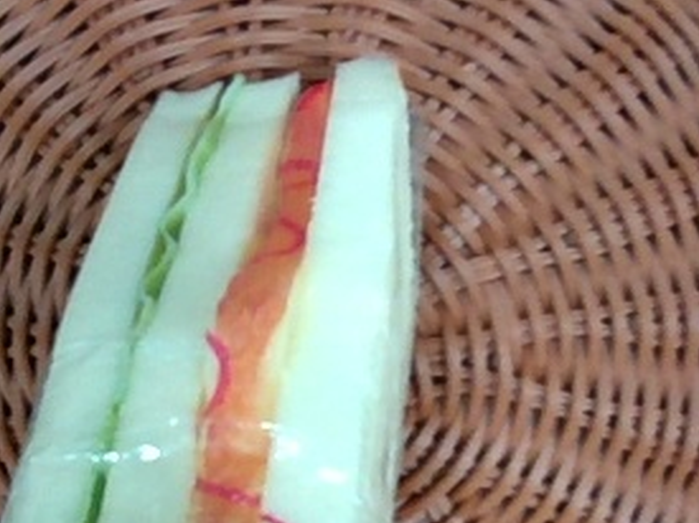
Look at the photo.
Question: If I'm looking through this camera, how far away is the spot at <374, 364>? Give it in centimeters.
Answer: It's 15.1 centimeters away.

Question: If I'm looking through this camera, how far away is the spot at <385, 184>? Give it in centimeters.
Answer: It's 17.0 centimeters away.

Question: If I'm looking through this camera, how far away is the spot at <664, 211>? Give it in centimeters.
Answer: It's 19.7 centimeters away.

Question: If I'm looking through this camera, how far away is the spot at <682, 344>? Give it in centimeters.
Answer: It's 19.8 centimeters away.

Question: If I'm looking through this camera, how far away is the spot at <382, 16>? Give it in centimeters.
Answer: It's 19.6 centimeters away.

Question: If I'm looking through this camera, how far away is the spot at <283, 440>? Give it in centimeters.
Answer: It's 13.9 centimeters away.

